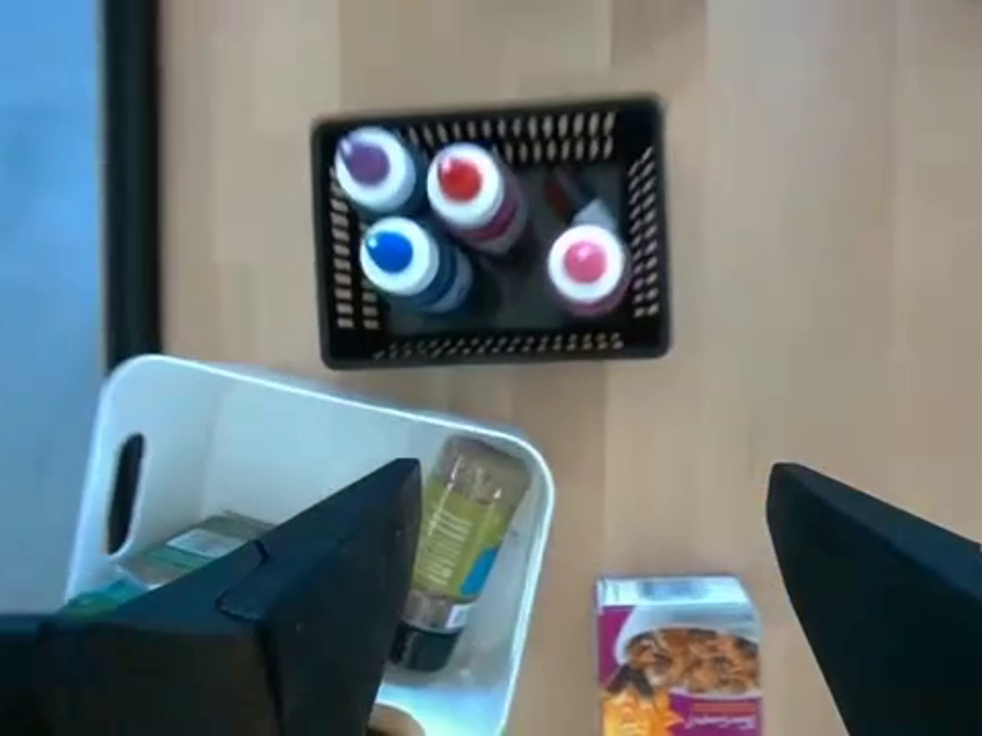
To bring the white bin located at (260, 440) to the black basket located at (596, 135), is the motion to the right or to the left in the image?
Options: left | right
right
How do I get the small bottle located at (414, 266) to the location of the black basket located at (596, 135)? Answer in camera directions: left/right, up/down, forward/back.
Options: 7.4 centimetres to the right / 6.9 centimetres up / 5.2 centimetres forward | 7.4 centimetres to the left / 6.9 centimetres down / 5.2 centimetres forward | 7.4 centimetres to the left / 6.9 centimetres up / 5.2 centimetres forward | 7.4 centimetres to the right / 6.9 centimetres down / 5.2 centimetres forward
7.4 centimetres to the right / 6.9 centimetres up / 5.2 centimetres forward
Measured from the black basket located at (596, 135), is the white bin located at (260, 440) up or down in the camera frame?
Options: up | down
down
Does moving the gripper forward 11 centimetres result in the fingertips passing the white bin located at (260, 440)?
Options: Yes | No
No
